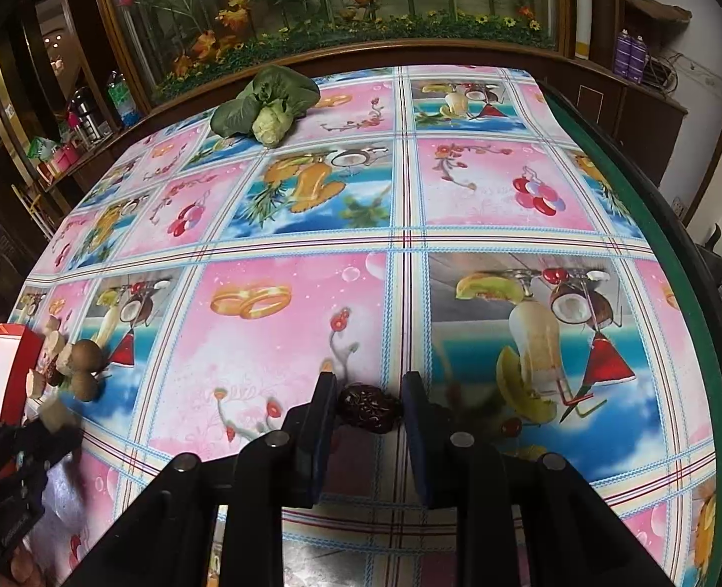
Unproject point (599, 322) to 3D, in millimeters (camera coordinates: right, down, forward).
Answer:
(125, 14, 125)

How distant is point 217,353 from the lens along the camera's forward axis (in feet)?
0.496

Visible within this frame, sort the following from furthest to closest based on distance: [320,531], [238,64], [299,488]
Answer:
[238,64]
[320,531]
[299,488]

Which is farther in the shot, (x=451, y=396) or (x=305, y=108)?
(x=305, y=108)

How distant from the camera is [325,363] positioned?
139mm

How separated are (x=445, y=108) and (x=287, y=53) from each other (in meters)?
0.993

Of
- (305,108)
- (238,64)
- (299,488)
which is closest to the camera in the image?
(299,488)

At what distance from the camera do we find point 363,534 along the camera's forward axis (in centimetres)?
9.2

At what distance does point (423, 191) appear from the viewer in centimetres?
20.5

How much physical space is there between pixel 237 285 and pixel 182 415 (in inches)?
3.28

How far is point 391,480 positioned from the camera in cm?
10.4

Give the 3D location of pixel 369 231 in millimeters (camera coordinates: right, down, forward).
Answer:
(5, -38, 186)

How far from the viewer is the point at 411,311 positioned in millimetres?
149

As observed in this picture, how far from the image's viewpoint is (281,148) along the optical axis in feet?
0.946

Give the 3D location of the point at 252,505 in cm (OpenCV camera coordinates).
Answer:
(-2.3, 4.4, 5.0)

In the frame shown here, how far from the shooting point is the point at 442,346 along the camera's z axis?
0.443 feet

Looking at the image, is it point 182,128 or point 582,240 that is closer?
point 582,240

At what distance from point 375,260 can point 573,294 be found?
0.372ft

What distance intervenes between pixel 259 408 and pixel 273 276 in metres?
0.079

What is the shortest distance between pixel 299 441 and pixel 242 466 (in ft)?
0.060

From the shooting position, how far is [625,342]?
0.115 metres

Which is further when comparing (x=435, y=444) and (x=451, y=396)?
(x=451, y=396)

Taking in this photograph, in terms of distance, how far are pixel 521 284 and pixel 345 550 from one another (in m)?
0.151
